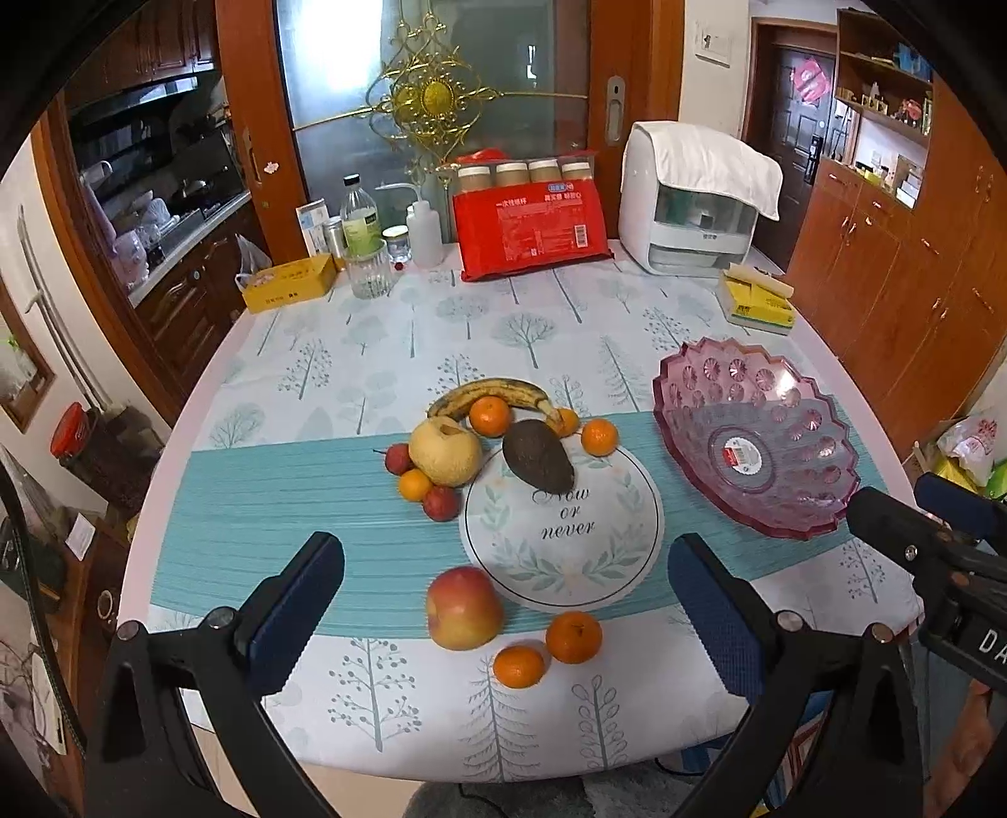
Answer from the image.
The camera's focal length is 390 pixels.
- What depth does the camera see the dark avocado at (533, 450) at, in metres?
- approx. 0.355 metres
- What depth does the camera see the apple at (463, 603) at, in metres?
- approx. 0.257 metres
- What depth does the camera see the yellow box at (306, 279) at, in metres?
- approx. 0.618 metres
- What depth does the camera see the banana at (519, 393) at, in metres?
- approx. 0.429 metres
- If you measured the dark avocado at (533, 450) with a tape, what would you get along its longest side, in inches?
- approx. 3.0 inches
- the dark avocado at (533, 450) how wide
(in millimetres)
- approx. 53 millimetres
